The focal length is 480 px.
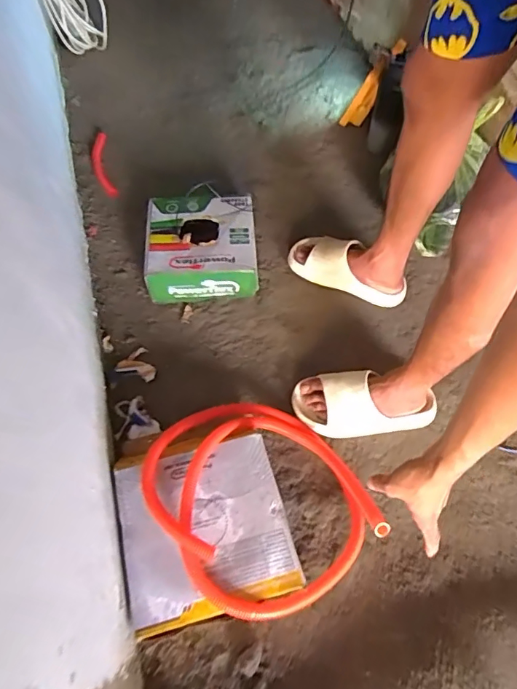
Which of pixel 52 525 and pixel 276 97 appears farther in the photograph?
pixel 276 97

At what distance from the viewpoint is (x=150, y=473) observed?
2.486ft

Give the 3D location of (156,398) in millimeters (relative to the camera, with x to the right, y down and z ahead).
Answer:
(-201, 105, 936)

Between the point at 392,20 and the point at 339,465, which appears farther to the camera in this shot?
the point at 392,20

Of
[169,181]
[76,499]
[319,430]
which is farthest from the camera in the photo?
[169,181]

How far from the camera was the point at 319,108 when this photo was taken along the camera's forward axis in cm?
132.6

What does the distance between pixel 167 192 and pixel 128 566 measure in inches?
33.56

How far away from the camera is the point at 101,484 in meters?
0.731

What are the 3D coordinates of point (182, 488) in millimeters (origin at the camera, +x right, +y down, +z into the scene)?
(-118, 224, 742)

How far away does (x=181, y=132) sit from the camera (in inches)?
51.00

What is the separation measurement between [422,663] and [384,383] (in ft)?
1.357

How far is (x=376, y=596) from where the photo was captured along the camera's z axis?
75.4cm

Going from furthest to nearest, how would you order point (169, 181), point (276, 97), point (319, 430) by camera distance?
point (276, 97)
point (169, 181)
point (319, 430)

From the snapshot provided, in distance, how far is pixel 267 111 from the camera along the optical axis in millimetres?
1321

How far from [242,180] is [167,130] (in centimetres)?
28.6

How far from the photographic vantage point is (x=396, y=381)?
2.633 feet

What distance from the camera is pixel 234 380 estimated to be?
0.956 meters

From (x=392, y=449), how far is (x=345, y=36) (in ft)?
3.945

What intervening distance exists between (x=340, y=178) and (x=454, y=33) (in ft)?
2.186

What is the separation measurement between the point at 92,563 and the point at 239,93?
1256 millimetres

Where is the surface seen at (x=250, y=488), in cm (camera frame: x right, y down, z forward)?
(-1.2, 23.2, 76.8)

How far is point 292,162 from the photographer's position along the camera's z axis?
1242 mm

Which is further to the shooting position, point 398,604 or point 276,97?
point 276,97
